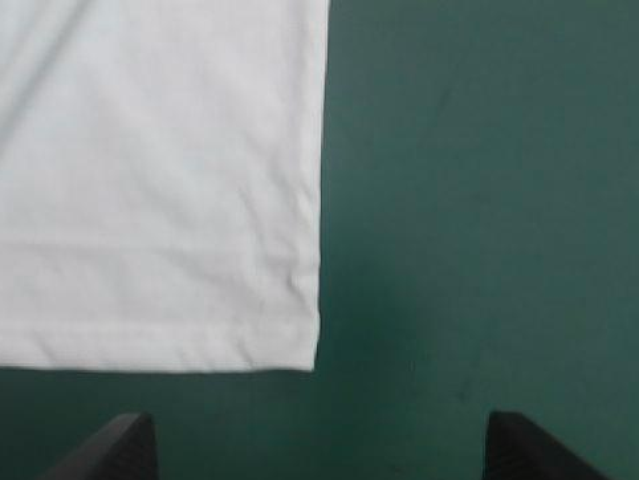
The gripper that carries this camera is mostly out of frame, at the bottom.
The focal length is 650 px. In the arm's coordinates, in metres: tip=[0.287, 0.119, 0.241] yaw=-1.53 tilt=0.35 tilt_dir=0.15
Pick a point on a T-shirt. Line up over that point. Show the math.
T-shirt: pixel (85, 173)
Where the gripper would land: (325, 354)
Error right in the image ≈ -0.105 m
Error up in the image ≈ 0.075 m
Image right, in the arm's axes = (cos(yaw), sin(yaw)) = (cos(-1.53), sin(-1.53)) = (0.041, -0.999)
Image up, in the arm's axes = (-sin(yaw), cos(yaw)) = (0.999, 0.041)
Move = error right × image right + error up × image up = -0.105 × (0.041, -0.999) + 0.075 × (0.999, 0.041) = (0.071, 0.108) m
Goal = tip + move = (0.287, 0.119) + (0.071, 0.108) = (0.358, 0.227) m
Distance to move = √(0.071² + 0.108²) = 0.129 m
Lined up already (within 0.02 m)? 0.129 ≥ 0.02, so no
